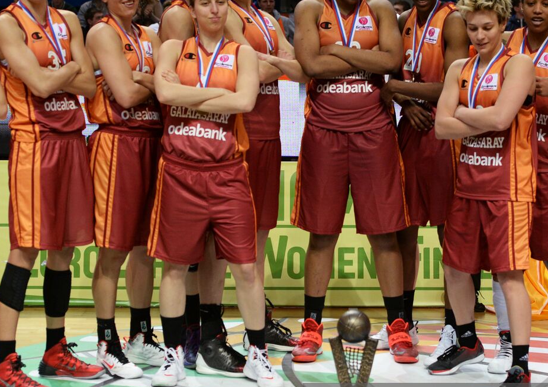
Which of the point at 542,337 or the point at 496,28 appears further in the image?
the point at 542,337

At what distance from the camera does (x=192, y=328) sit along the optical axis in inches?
215

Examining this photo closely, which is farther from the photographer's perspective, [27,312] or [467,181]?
[27,312]

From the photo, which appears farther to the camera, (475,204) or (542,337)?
(542,337)

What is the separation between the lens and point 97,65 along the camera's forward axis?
196 inches

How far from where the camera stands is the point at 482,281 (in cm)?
718

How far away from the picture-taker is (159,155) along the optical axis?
5141 millimetres

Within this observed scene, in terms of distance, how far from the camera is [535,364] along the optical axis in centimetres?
533

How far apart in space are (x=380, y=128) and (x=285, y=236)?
200 centimetres

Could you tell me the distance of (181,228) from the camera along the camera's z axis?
4786 millimetres

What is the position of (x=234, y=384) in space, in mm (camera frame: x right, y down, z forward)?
(-205, 996, 4926)

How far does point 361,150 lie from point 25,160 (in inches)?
71.0

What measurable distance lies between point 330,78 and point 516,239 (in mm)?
1376

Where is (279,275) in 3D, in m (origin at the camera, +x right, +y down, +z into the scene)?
(0.04, 0.61, 7.09)

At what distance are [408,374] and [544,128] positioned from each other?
1502 millimetres

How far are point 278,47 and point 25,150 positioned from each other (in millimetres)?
1574

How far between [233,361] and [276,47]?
1779 mm

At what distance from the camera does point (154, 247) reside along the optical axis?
4.86 metres

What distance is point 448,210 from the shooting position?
507cm

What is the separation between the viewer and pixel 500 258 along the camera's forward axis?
4.69 metres

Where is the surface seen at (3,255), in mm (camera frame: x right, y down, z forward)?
(-2006, 463, 7038)
